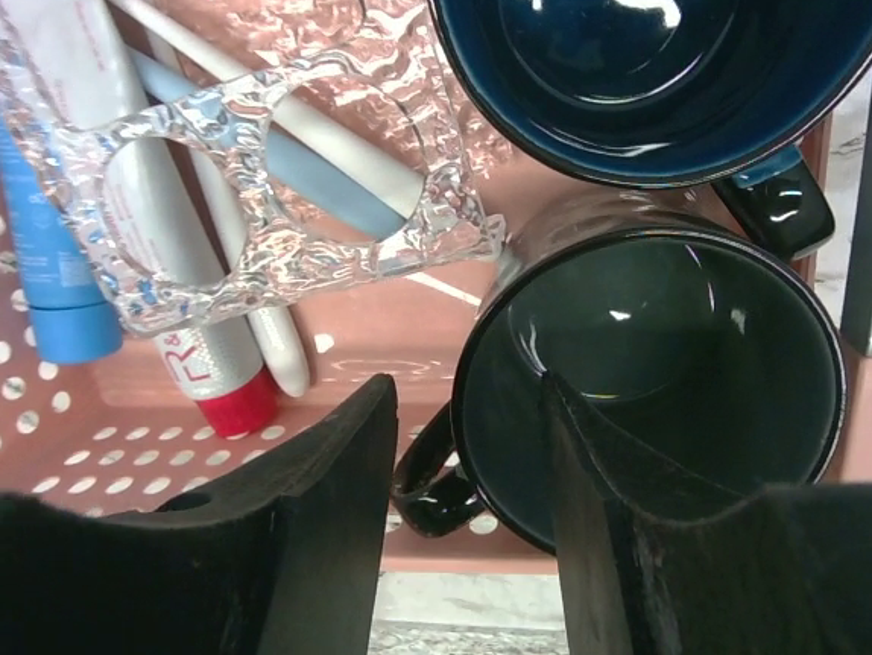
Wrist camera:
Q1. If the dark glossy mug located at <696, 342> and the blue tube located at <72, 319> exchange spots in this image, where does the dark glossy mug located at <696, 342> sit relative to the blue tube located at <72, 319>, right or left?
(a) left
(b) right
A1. (a) left

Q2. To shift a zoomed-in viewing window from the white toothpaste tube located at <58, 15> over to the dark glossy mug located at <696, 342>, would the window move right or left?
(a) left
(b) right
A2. (b) right

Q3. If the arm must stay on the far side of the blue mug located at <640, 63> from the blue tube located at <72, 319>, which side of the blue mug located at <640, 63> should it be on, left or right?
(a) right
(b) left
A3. (a) right

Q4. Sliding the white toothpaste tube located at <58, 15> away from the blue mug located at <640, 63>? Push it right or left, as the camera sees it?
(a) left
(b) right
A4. (a) left

